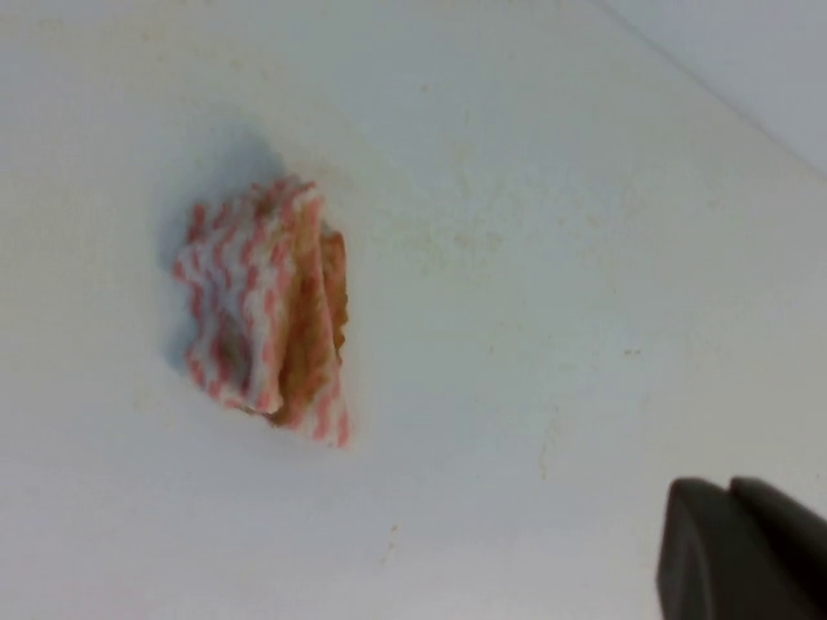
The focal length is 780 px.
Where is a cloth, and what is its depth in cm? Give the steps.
Location: (260, 261)
Endpoints: (257, 186), (265, 416)
Size in pixels = √((265 − 257)² + (416 − 186)²) = 230 px
True size ≈ 10.7 cm
Depth = focal length × true size / size in pixels = 780 × 10.7 / 230 = 36.3 cm
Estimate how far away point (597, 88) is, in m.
0.43
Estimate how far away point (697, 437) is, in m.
0.46
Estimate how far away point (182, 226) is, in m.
0.36
